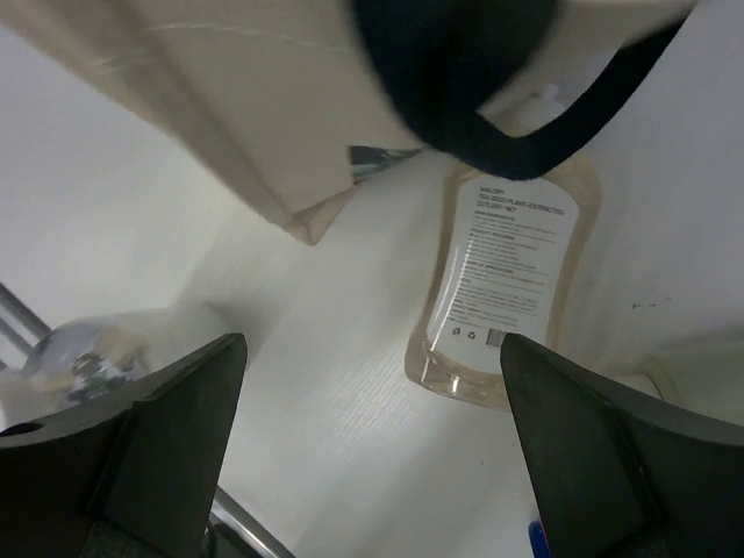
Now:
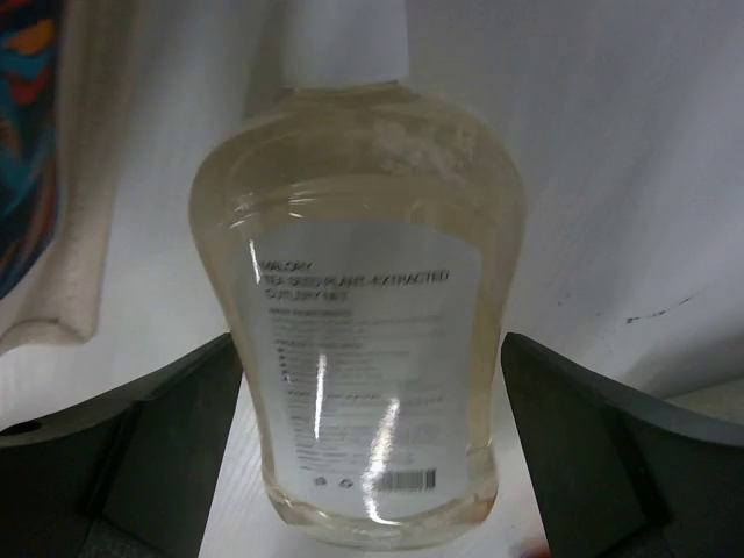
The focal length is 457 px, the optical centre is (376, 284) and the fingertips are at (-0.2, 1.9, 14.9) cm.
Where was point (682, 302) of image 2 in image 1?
[666, 300]
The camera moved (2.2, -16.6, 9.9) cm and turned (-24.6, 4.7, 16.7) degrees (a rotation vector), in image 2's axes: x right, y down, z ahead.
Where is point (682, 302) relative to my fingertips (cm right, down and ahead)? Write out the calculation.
In image 1: (666, 300)
Lens distortion: small
Without the rotation = (666, 300) rotated by (24.6, -4.7, -16.7) degrees = (609, 12)
Disparity in y = 12 − 302 = -290 px
Pixels from centre = 12 − 284 = -272 px
Depth = (focal length × move down − pixels from centre × move ahead) ÷ disparity = (457 × (-16.6) − (-272) × 9.9) ÷ (-290) = (-7586.2 − (-2692.8)) ÷ (-290) = -4893.4 ÷ (-290) = 16.9 cm
Right of the camera ≈ 11.5 cm
Down from the camera ≈ 0.7 cm
From the fingertips = (right, down, depth) − fingertips = (11.5, 0.7, 16.9) − (-0.2, 1.9, 14.9) = (11.7, -1.2, 2.0) cm
Between the fingers? no
